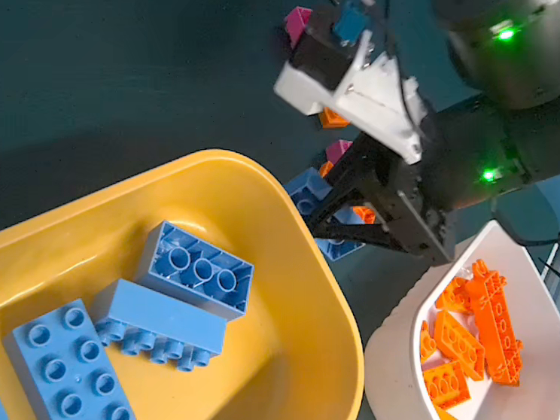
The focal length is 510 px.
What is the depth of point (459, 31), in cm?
21.6
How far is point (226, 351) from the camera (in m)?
0.312
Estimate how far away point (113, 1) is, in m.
0.343
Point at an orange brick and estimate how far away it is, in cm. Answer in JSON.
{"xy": [458, 345], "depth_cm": 45.9}
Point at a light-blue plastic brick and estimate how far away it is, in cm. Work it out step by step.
Pixel: (157, 327)
Edges: (92, 304), (220, 352)
Size in the image = √((220 − 92)² + (352 − 304)²) = 137 px
Real size ≈ 6.9 cm
Distance = focal length × real size / size in the image = 510 × 6.9 / 137 = 25.7 cm
